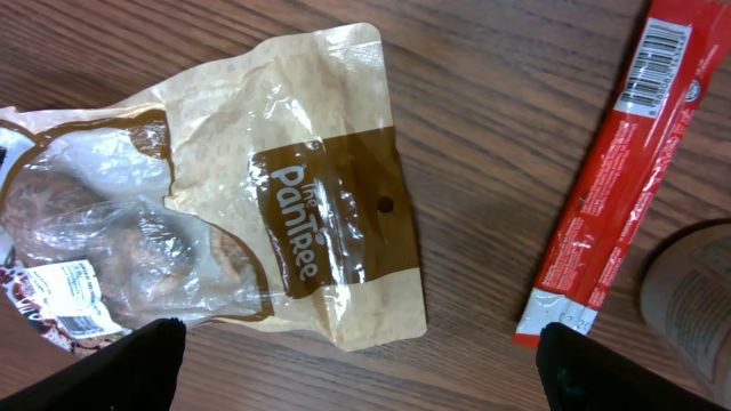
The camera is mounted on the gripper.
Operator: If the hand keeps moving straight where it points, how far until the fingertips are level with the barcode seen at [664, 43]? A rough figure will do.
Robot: approximately 3 inches
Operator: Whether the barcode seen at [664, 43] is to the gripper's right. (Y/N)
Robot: Y
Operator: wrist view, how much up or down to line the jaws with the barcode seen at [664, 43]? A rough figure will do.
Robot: up 3 inches
